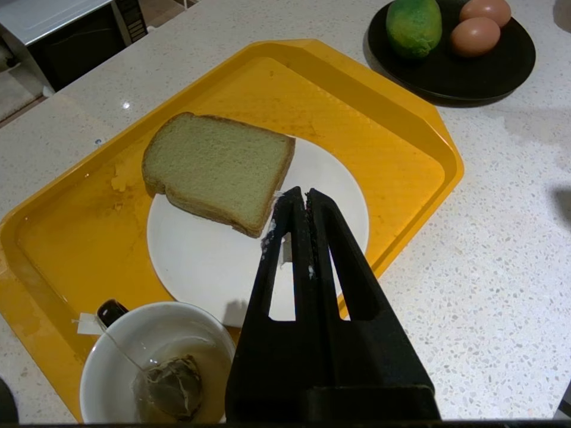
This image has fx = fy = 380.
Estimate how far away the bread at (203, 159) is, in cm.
37.2
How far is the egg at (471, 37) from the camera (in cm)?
43.3
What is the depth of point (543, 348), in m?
0.320
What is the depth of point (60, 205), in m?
0.392
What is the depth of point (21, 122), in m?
0.448
